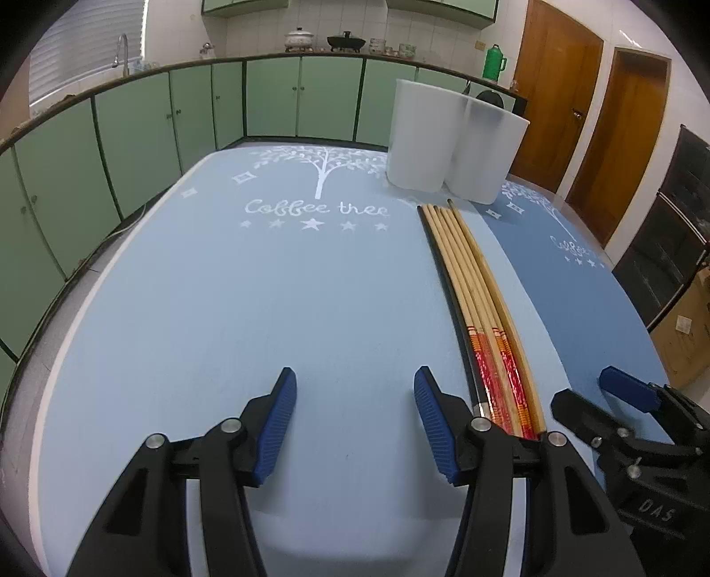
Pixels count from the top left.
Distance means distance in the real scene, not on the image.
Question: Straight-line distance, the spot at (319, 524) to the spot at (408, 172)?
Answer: 30.9 cm

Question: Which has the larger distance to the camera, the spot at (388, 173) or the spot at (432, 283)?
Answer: the spot at (388, 173)

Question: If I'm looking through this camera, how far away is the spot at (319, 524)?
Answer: 8.4 cm

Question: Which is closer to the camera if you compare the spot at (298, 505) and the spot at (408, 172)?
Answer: the spot at (298, 505)

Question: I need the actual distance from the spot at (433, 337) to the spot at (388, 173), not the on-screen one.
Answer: 21.4 cm

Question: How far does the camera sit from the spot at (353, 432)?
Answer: 11.4 cm

